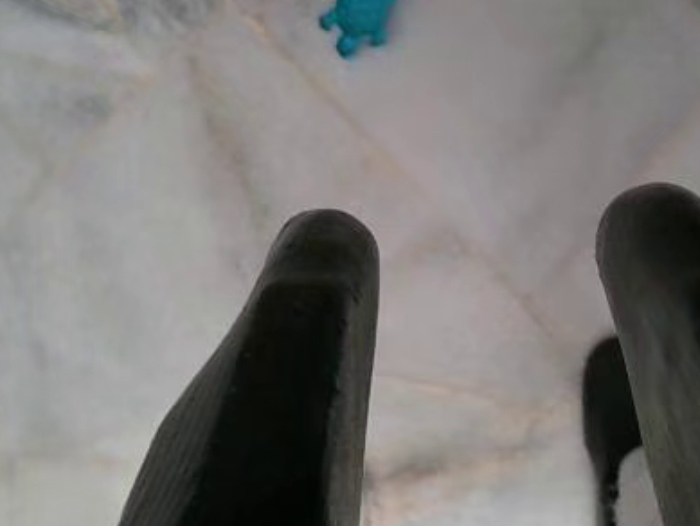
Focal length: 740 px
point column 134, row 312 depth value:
74.0 centimeters
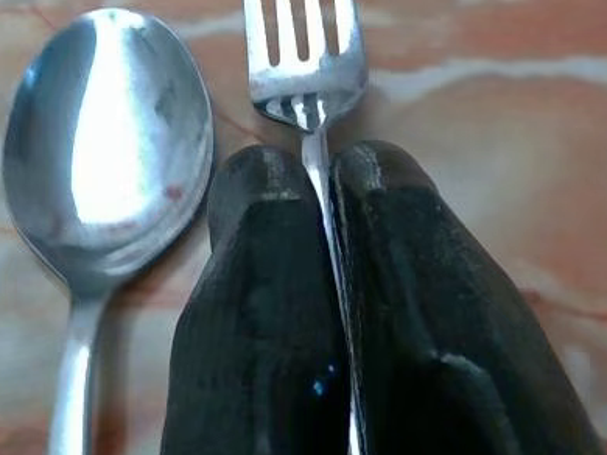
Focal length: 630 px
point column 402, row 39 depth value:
15.4 centimeters
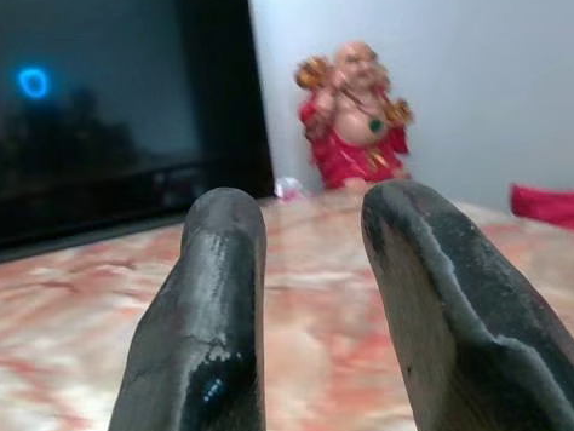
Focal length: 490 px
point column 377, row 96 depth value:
139.9 centimeters
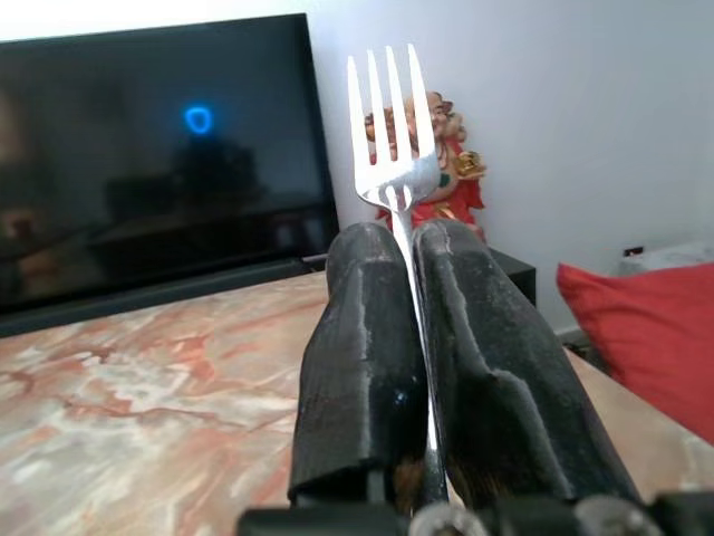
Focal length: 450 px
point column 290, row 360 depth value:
51.2 centimeters
